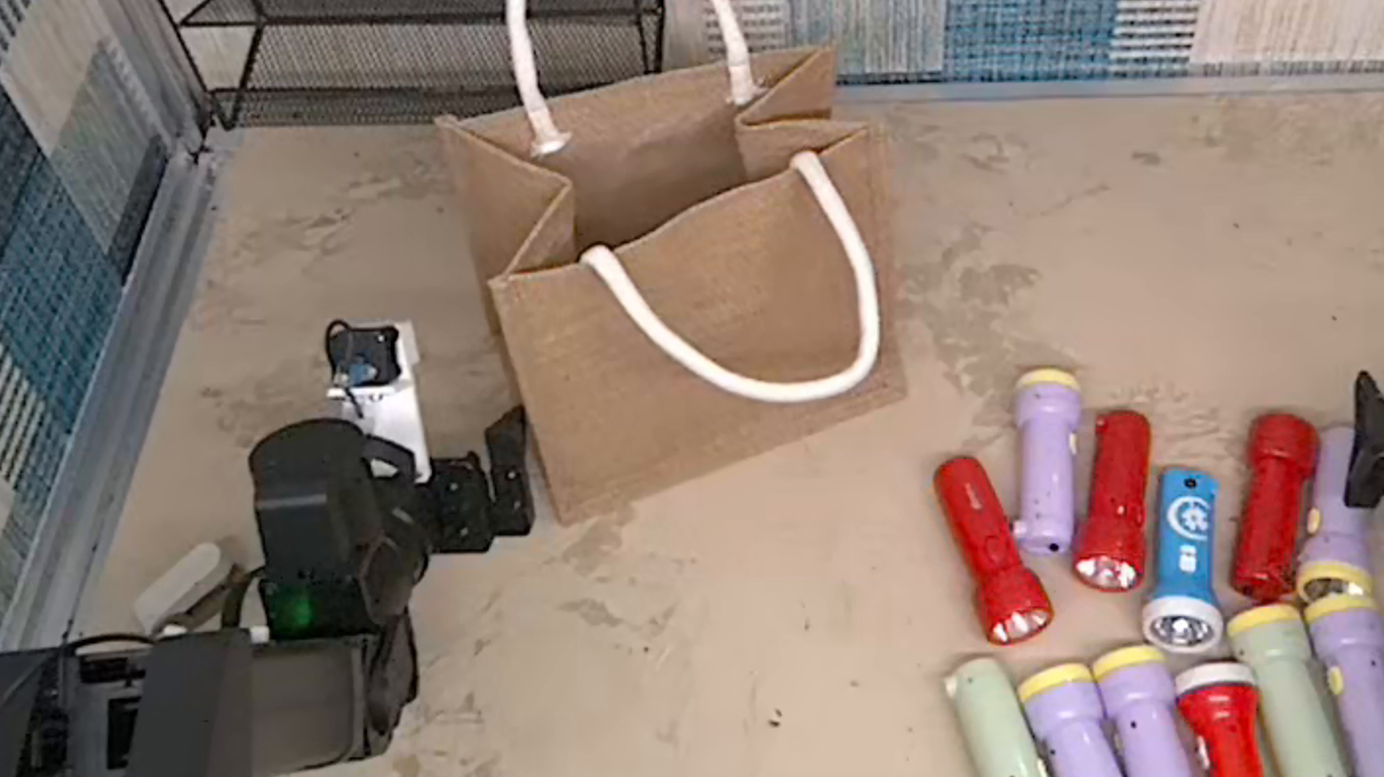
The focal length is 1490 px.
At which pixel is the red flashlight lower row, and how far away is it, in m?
(1220, 701), 0.871 m
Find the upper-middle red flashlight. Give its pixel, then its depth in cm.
(1110, 556), 94.4 cm
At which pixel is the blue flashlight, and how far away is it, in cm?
(1184, 619), 91.0 cm
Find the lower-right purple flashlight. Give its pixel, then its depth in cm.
(1137, 687), 87.9 cm
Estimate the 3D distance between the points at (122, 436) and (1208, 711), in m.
0.764
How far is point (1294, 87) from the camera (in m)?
1.266
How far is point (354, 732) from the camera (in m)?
0.677
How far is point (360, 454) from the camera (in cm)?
75.0
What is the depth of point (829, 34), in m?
1.236
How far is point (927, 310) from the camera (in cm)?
109.5
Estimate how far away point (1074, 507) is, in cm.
96.9
